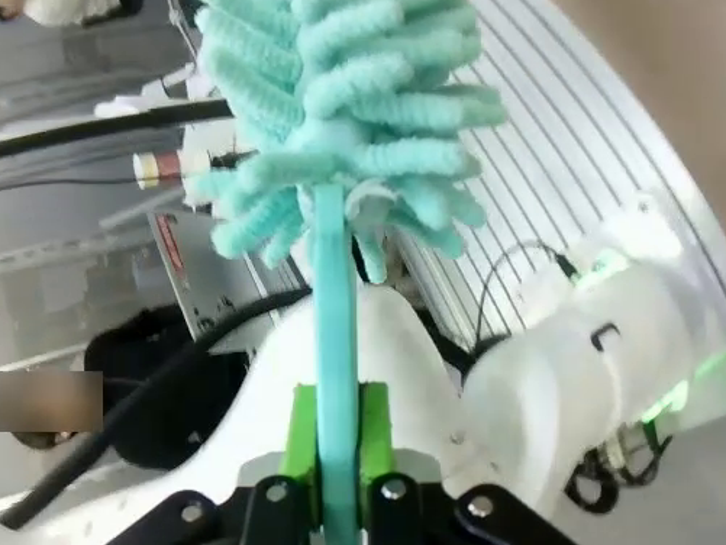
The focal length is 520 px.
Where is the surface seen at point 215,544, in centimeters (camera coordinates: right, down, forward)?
(-2.9, 5.4, 9.1)

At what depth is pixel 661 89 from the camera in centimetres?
30.8

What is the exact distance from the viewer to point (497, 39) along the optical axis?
0.58 metres

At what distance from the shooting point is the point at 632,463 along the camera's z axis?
491mm

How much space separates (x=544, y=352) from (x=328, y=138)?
0.30 meters

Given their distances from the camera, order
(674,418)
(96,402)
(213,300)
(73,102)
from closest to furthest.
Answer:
(674,418), (213,300), (96,402), (73,102)

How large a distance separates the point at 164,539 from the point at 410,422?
204 mm

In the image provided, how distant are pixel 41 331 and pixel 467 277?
9.627 ft

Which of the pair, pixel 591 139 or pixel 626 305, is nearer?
pixel 626 305

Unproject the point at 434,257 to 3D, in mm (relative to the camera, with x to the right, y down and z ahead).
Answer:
(106, -23, 778)

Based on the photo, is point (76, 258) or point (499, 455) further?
point (76, 258)

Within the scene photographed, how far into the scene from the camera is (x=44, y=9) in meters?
2.20

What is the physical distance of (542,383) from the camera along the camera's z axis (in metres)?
0.35

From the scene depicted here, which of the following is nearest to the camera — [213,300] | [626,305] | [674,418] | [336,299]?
[336,299]

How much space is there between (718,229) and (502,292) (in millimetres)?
309

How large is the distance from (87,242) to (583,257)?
326.2 centimetres

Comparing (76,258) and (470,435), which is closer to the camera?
(470,435)

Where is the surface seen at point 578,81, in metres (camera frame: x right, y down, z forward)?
(0.234, -0.205, 0.508)

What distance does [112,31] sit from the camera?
374.0 centimetres

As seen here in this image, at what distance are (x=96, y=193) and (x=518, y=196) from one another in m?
3.24

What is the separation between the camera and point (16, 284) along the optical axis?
2.73m

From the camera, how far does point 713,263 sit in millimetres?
425

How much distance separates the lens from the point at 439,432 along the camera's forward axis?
0.28m
